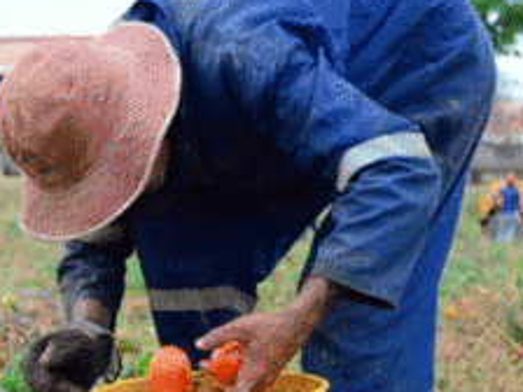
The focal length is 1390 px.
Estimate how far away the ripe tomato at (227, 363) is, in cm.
279.9
